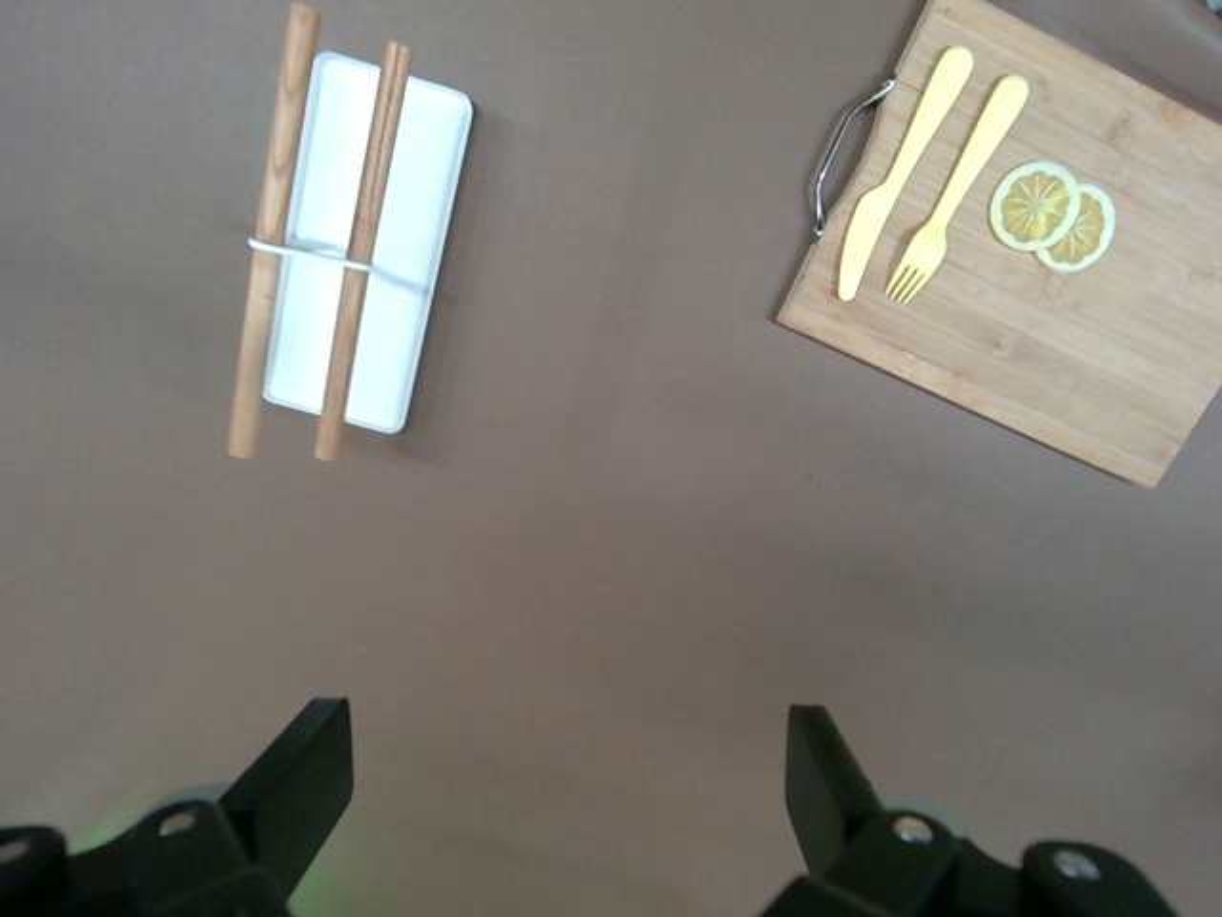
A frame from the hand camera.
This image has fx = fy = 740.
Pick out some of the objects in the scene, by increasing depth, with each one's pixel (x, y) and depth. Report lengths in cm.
1. wooden stick: [396, 63], 39.6 cm
2. wooden stick: [254, 381], 41.3 cm
3. yellow knife: [953, 67], 48.5 cm
4. white rectangular tray: [434, 127], 49.4 cm
5. lemon slice: [1035, 205], 51.2 cm
6. yellow fork: [925, 253], 51.2 cm
7. lemon slice: [1091, 234], 51.9 cm
8. wooden cutting board: [1112, 365], 54.8 cm

